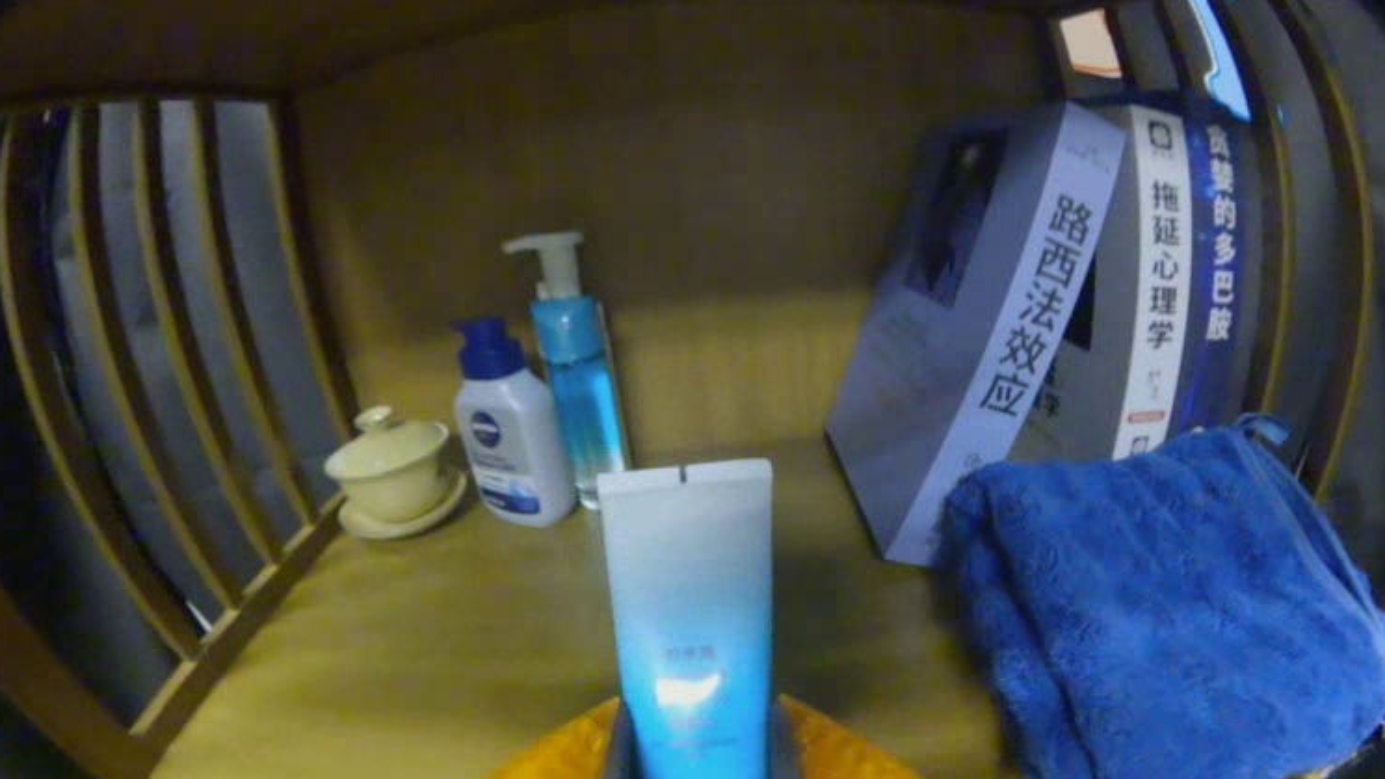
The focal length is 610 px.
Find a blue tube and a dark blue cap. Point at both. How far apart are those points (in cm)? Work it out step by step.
Blue tube: pixel (690, 660), depth ~ 12.4 cm
Dark blue cap: pixel (488, 352), depth ~ 29.4 cm
Offset across the image ~ 16.1 cm
Depth offset = 29.4 - 12.4 = 17.0 cm
Total distance = sqrt(offset across the image**2 + depth offset**2) = sqrt(16.1**2 + 17.0**2) = 23.4 cm
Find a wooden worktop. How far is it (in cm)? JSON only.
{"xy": [391, 660], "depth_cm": 24.7}
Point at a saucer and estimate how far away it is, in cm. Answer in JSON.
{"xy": [404, 521], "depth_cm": 33.6}
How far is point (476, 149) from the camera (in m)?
0.306
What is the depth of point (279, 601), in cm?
28.7
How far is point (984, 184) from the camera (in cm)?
23.4
